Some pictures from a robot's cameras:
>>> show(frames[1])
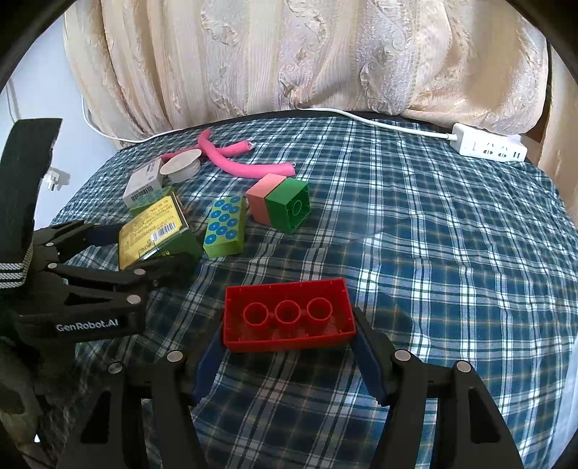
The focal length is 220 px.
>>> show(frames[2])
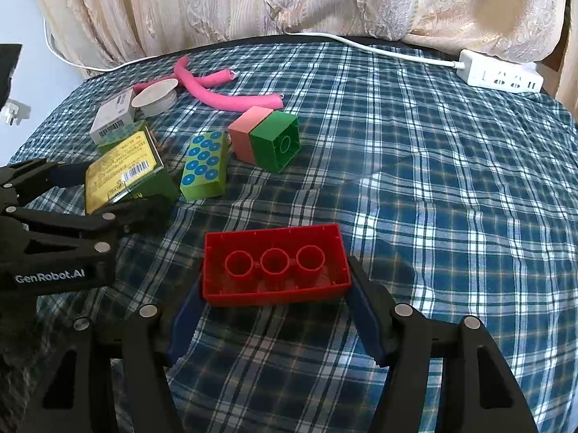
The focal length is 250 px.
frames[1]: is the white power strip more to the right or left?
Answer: right
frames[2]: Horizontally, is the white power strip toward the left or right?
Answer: right
